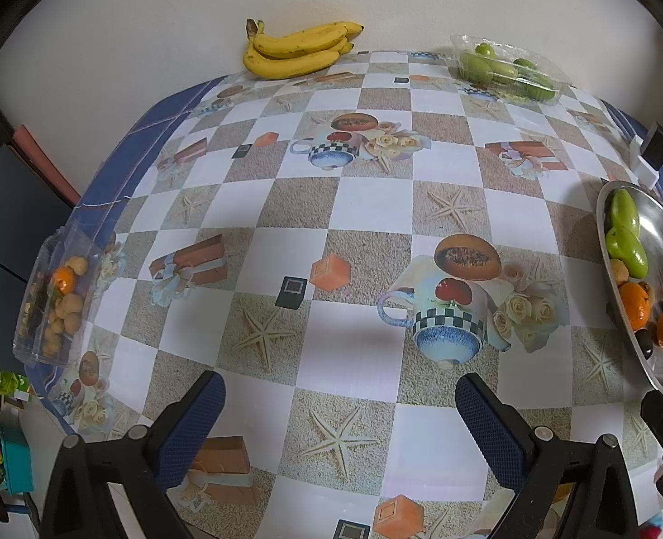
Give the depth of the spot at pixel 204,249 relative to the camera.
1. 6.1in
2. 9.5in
2

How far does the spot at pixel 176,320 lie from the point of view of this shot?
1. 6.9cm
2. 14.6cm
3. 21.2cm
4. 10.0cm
3

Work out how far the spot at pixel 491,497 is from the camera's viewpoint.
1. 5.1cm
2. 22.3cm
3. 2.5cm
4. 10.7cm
4

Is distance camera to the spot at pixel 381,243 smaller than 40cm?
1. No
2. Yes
2

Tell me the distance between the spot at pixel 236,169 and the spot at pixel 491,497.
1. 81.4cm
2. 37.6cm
2

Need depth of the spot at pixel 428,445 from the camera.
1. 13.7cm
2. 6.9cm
1

